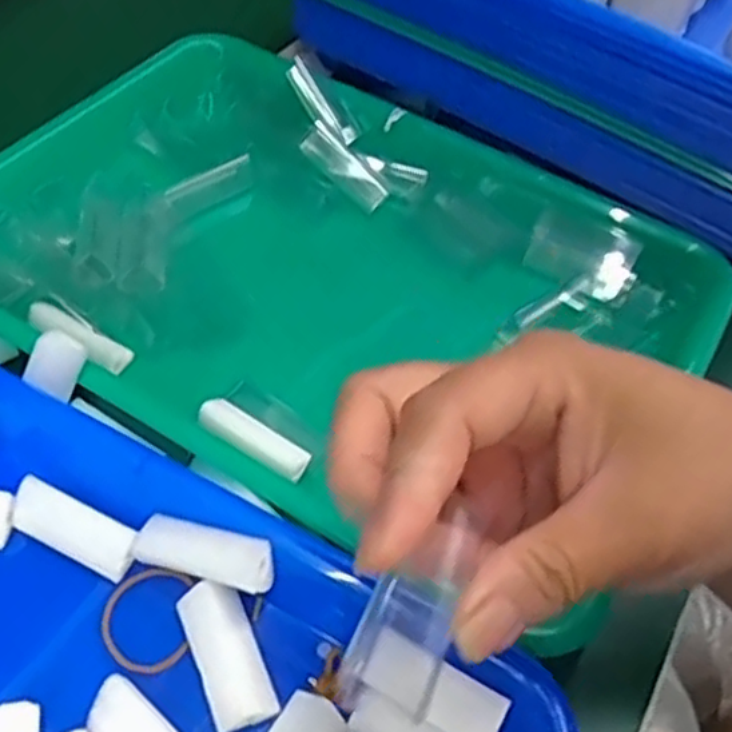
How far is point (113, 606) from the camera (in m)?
0.282
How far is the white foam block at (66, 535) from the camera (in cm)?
29.6
